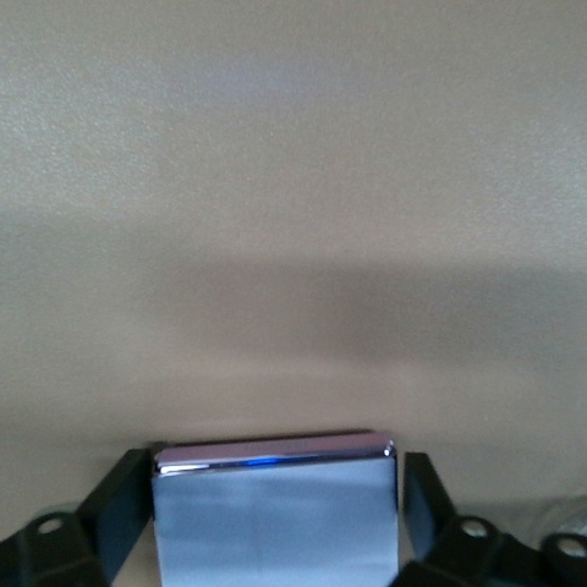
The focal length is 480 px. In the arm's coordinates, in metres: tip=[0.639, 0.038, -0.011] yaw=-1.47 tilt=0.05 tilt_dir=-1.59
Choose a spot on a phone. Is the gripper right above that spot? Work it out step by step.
Phone: at (299, 513)
Where the gripper would land: (282, 467)
Offset right in the picture ≈ 0.005 m
Offset up in the picture ≈ -0.003 m
Picture right, in the arm's axes = (cos(yaw), sin(yaw)) = (cos(-1.47), sin(-1.47)) = (0.101, -0.995)
Picture up, in the arm's axes = (-sin(yaw), cos(yaw)) = (0.995, 0.101)
Move = offset right × picture right + offset up × picture up = 0.005 × (0.101, -0.995) + (-0.003) × (0.995, 0.101) = (-0.002, -0.005) m
New position = tip + move = (0.639, 0.038) + (-0.002, -0.005) = (0.637, 0.033) m
Length of the move = √((-0.002)² + (-0.005)²) = 0.005 m
Lined up (within 0.02 m)? 0.005 < 0.02, so yes
